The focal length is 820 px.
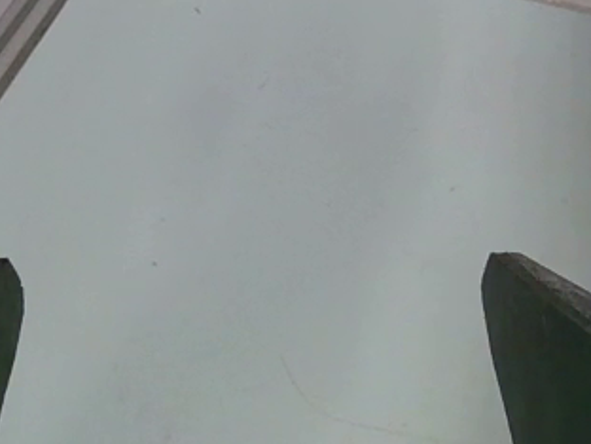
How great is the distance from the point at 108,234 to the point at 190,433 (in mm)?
133

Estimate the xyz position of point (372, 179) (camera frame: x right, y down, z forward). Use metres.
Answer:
(0.049, -0.029, 0.537)

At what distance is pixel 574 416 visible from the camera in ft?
0.36

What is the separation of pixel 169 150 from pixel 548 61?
304mm

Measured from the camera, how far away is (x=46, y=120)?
1.747 feet

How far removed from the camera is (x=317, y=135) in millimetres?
554

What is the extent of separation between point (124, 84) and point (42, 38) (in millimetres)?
91

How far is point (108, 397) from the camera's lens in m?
0.43

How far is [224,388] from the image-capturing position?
439 mm

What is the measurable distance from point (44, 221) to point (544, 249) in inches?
12.20

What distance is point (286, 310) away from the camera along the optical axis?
471 mm

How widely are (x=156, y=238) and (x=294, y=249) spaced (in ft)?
0.27

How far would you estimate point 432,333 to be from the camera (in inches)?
18.69

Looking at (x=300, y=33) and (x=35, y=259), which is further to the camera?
(x=300, y=33)

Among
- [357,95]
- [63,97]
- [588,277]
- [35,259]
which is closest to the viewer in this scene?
[35,259]

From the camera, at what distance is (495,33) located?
642 millimetres

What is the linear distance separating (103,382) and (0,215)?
0.13 m

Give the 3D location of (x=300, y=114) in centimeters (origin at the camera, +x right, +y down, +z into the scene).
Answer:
(0.2, -7.5, 56.4)

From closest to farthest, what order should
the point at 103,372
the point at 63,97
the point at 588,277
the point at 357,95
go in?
the point at 103,372, the point at 588,277, the point at 63,97, the point at 357,95

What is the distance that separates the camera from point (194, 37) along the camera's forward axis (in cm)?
59.9

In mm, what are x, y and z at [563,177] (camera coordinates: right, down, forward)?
(181, -31, 559)

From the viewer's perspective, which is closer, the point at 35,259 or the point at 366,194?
the point at 35,259
